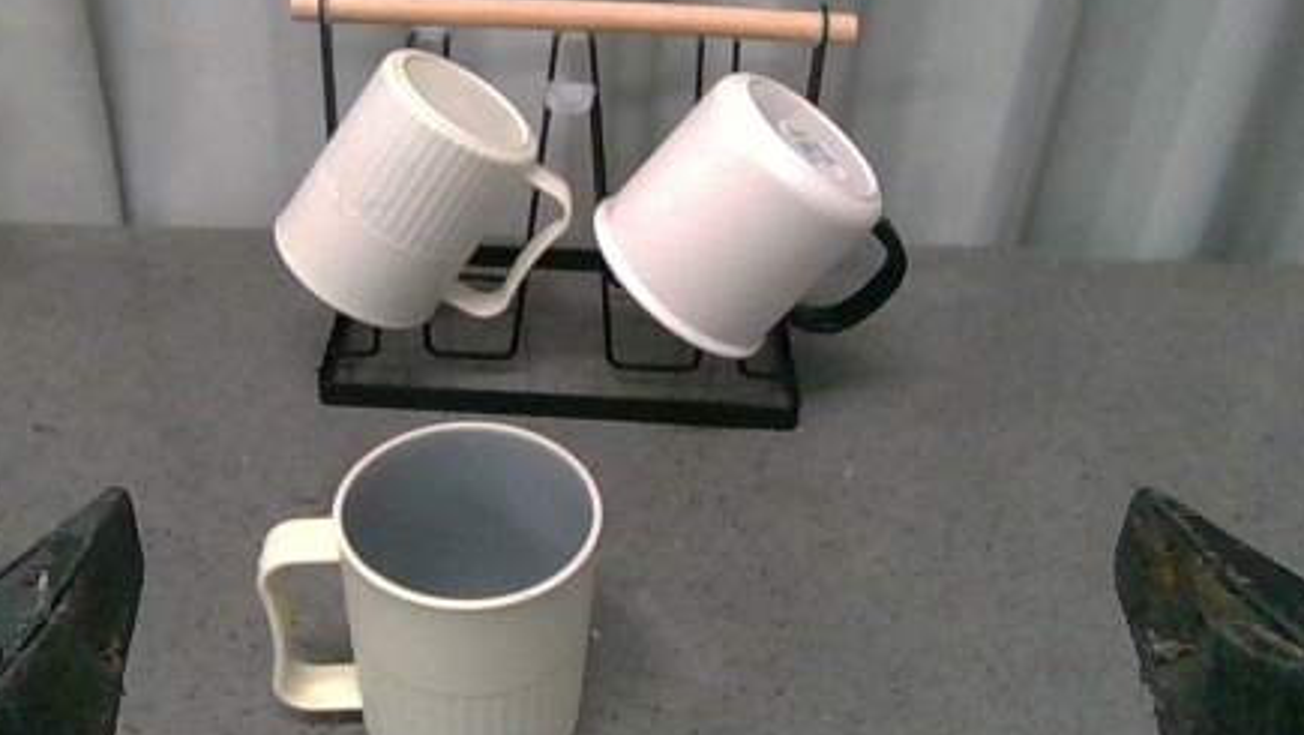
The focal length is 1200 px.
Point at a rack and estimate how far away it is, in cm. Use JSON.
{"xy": [577, 352], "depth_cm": 60.4}
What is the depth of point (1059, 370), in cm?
60.2
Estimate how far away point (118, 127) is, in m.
0.699
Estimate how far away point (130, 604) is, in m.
0.097
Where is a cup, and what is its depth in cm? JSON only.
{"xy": [463, 526], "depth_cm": 42.7}
